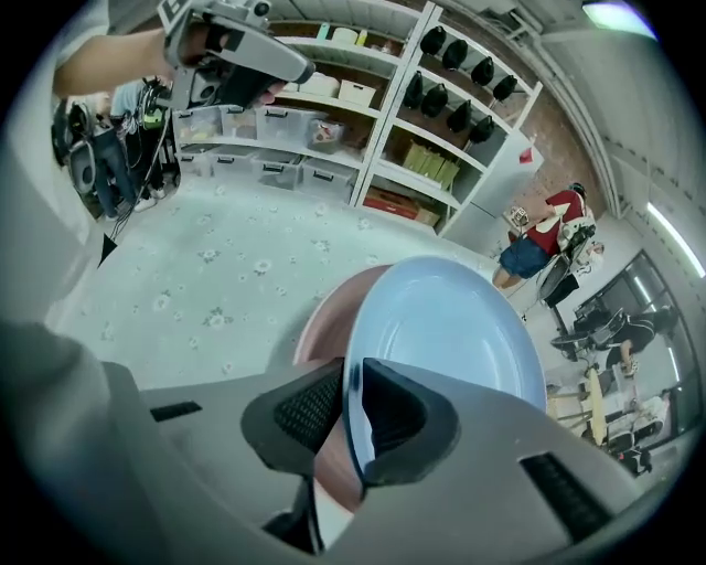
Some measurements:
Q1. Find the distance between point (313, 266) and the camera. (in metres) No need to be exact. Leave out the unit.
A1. 0.22

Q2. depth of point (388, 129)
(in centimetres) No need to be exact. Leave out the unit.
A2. 100

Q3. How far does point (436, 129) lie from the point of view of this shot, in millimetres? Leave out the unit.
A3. 1325

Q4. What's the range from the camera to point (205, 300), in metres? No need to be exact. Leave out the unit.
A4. 0.15

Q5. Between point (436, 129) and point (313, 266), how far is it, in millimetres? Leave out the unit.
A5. 2107

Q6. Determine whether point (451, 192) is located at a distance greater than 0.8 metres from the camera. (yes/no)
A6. Yes.

